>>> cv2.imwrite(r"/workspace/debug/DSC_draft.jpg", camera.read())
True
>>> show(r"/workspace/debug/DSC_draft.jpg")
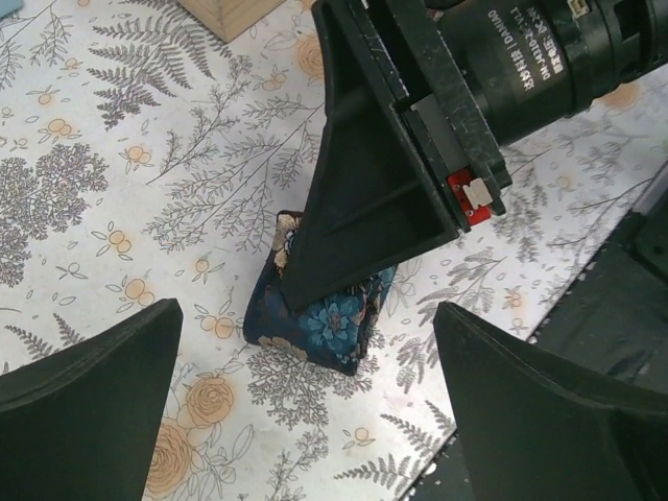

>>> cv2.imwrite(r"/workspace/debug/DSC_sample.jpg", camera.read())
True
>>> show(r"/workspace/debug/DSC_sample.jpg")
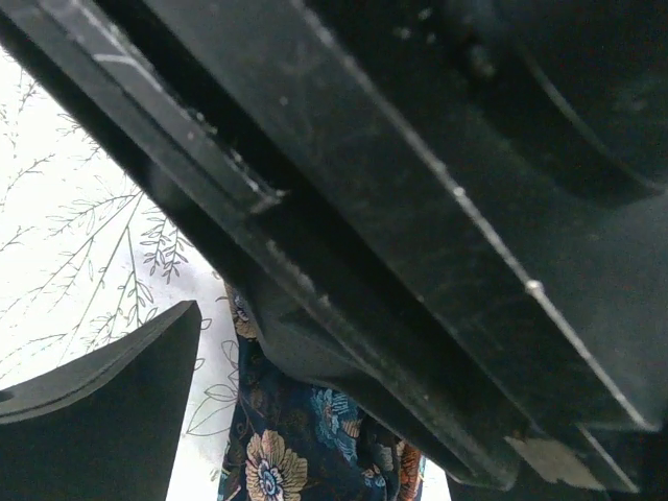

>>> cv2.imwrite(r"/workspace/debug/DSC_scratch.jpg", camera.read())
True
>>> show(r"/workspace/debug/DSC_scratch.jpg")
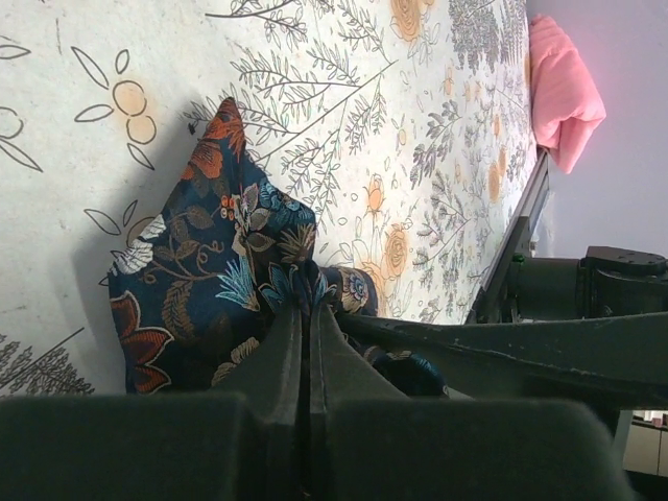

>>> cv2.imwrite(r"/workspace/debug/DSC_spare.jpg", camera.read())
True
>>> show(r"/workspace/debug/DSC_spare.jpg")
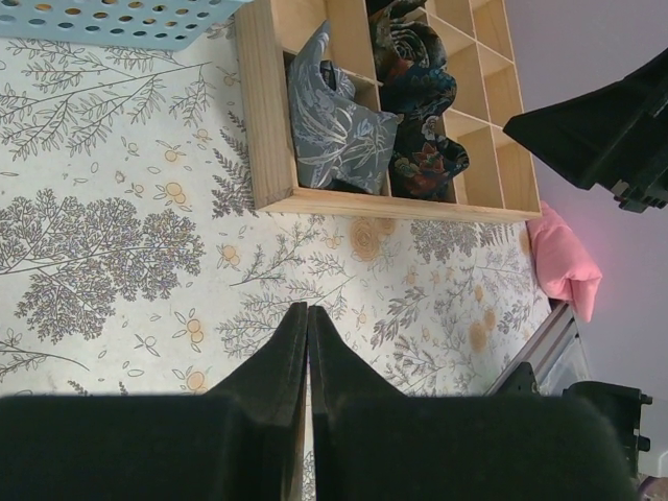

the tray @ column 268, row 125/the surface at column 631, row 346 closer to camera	The tray @ column 268, row 125.
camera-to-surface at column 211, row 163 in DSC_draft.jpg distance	30 cm.
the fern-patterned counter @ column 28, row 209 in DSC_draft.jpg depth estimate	28 cm.
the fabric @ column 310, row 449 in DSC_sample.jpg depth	12 cm.
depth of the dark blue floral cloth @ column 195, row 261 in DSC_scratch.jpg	12 cm.
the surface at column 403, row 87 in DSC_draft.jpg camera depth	16 cm.
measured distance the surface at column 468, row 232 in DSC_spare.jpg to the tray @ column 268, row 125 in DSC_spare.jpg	34 cm.
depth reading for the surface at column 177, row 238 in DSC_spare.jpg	31 cm.
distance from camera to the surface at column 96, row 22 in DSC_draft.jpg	33 cm.
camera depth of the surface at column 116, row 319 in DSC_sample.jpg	16 cm.
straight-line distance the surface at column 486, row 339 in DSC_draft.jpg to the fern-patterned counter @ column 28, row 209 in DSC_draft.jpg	29 cm.
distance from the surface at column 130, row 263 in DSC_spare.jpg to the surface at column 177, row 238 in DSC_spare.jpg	4 cm.
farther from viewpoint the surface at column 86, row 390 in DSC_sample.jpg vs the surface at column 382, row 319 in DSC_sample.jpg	The surface at column 86, row 390 in DSC_sample.jpg.
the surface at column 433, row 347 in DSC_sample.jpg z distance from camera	5 cm.
